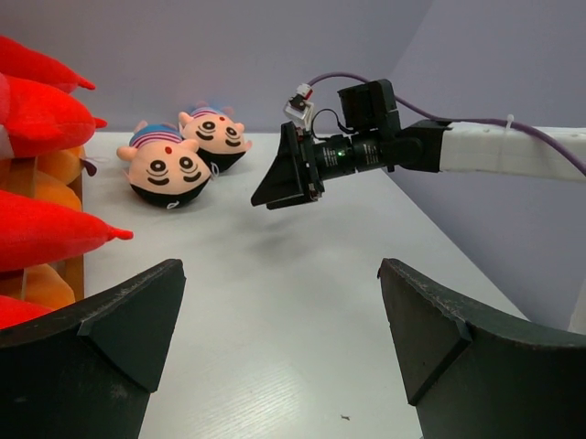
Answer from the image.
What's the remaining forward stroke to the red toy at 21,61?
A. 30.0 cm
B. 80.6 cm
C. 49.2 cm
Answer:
A
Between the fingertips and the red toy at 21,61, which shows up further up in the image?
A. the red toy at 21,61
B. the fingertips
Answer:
A
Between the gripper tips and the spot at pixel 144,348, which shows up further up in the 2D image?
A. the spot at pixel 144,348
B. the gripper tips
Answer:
B
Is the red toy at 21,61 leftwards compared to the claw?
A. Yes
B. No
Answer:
A
